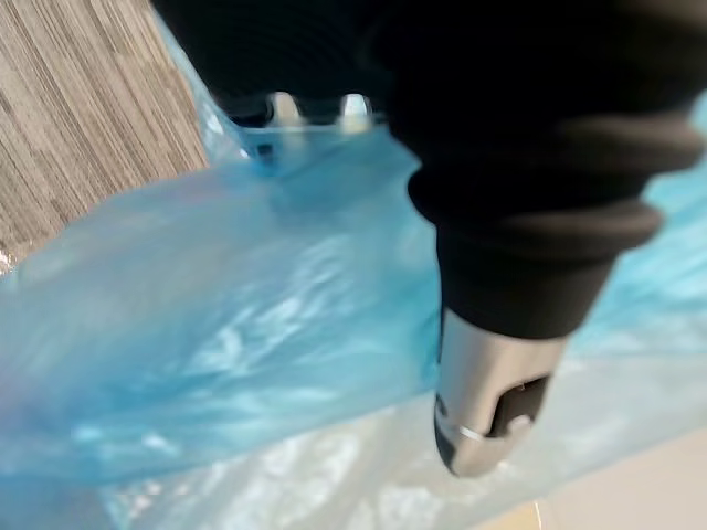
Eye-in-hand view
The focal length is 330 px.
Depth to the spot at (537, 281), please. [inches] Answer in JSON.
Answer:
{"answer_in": 2.2}
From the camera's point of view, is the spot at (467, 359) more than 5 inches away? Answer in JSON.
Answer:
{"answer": false}
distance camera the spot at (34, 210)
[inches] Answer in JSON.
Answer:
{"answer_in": 24.5}
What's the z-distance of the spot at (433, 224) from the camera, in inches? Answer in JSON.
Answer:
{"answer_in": 2.4}
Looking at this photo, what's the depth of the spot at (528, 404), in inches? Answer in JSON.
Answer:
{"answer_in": 2.8}
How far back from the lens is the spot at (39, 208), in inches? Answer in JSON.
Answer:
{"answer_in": 24.8}
